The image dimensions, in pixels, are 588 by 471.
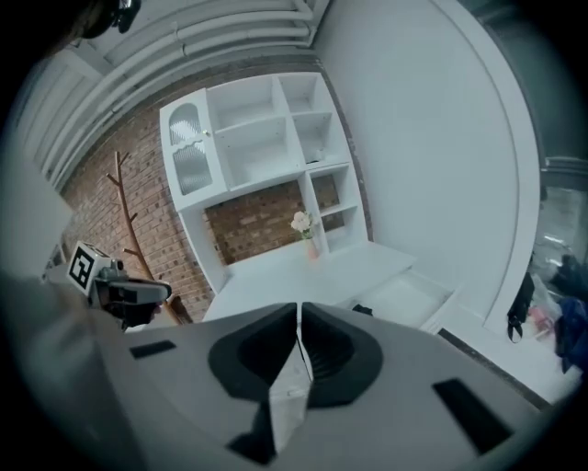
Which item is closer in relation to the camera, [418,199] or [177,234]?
[418,199]

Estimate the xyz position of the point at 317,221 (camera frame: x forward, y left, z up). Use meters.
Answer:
(0.725, -0.102, 0.070)

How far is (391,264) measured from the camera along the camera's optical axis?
21.59 inches

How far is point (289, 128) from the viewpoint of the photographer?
0.633 metres

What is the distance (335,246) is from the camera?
36.10 inches

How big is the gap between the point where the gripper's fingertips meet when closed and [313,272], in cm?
60.8

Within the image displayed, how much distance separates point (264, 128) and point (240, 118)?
281 mm

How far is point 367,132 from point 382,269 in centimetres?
92.5

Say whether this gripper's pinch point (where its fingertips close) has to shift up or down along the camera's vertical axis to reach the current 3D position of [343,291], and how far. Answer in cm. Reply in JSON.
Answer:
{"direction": "down", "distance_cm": 16.6}

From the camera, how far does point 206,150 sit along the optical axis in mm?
540

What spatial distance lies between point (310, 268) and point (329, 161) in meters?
0.592

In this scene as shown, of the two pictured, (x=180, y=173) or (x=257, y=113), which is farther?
(x=257, y=113)

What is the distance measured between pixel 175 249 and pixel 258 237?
68.0 centimetres

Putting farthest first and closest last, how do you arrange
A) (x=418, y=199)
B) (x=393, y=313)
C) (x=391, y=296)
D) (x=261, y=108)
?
1. (x=261, y=108)
2. (x=418, y=199)
3. (x=391, y=296)
4. (x=393, y=313)

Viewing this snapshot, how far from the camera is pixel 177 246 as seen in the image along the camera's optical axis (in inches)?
34.01

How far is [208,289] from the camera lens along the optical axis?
3.165ft

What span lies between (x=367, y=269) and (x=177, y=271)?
4.353 ft

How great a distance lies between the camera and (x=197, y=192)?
57.1cm

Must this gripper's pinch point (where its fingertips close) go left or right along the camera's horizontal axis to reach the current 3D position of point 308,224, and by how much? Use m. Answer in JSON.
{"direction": "right", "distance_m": 0.059}

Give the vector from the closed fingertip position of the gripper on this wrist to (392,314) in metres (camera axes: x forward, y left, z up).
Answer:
(0.337, -0.383, -0.263)

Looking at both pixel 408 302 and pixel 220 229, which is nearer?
pixel 408 302

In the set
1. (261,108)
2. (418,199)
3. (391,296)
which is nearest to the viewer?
(391,296)

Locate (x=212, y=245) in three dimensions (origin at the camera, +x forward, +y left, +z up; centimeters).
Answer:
(85.1, 57.8, -7.2)

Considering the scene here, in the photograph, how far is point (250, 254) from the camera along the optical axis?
100.0 centimetres

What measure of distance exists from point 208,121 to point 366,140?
3.348ft

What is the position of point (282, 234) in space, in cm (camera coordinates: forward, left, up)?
(102.4, 11.6, 0.3)

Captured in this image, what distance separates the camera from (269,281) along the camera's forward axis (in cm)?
72.2
